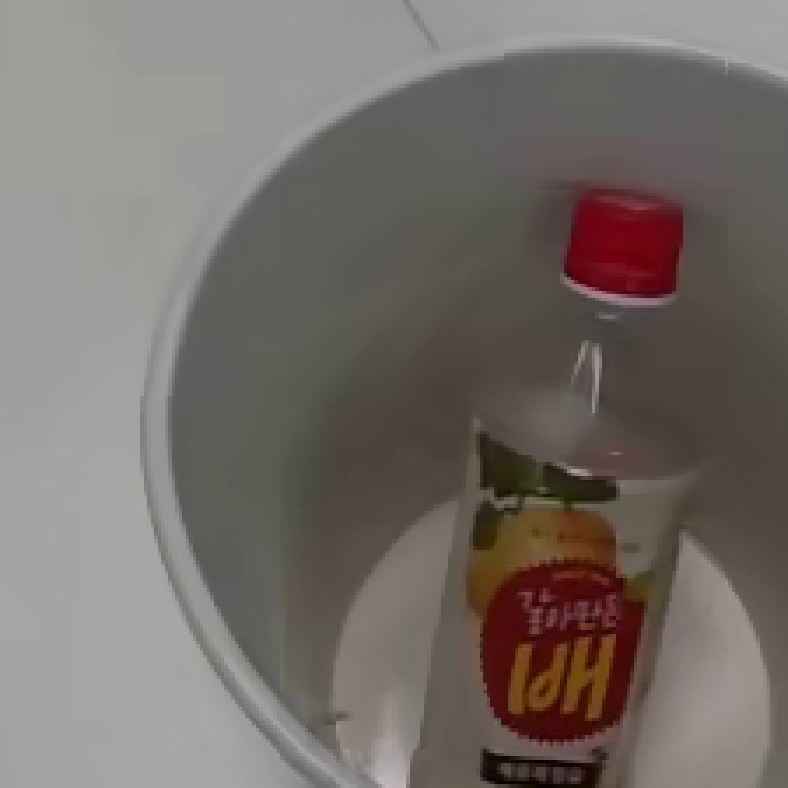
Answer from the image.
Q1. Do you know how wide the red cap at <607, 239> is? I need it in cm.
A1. It measures about 3.0 cm.

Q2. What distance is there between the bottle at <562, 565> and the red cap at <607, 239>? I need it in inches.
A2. About 3.5 in apart.

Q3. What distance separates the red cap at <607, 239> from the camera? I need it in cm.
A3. I'd estimate 37.9 cm.

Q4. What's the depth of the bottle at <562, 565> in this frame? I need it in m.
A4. Estimated at 0.375 m.

